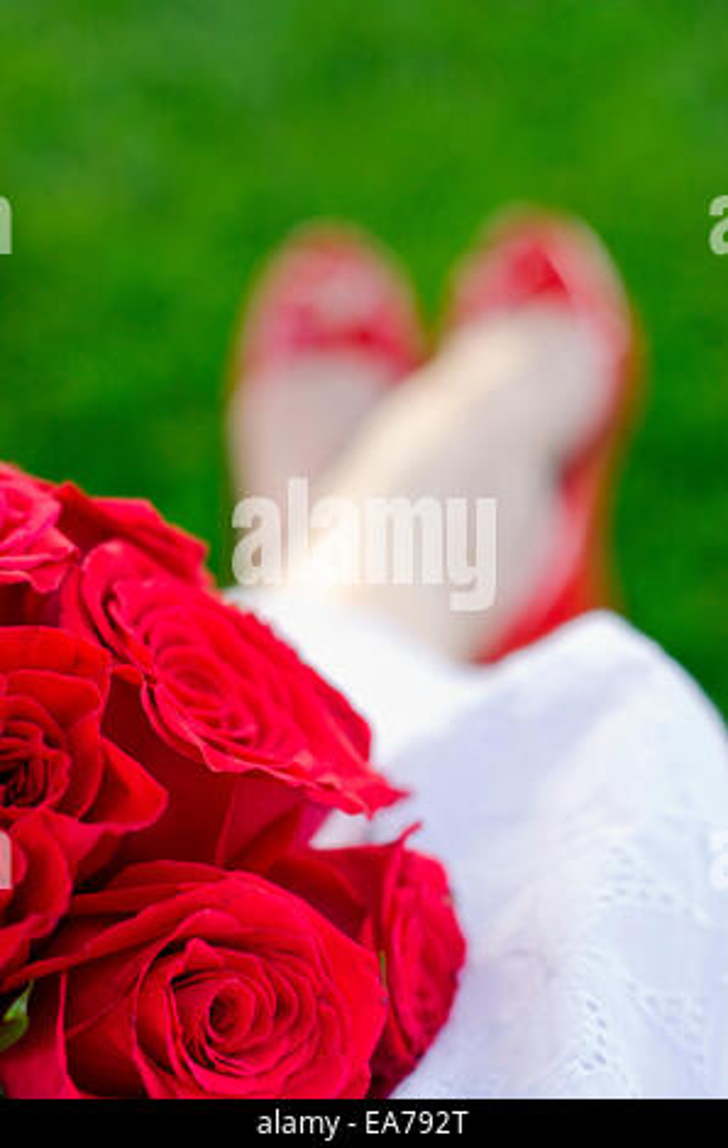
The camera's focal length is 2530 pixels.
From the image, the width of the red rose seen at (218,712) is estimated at 8.1 centimetres.
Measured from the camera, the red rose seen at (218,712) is 58.5 centimetres away.
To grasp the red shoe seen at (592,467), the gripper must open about 8.5 centimetres.
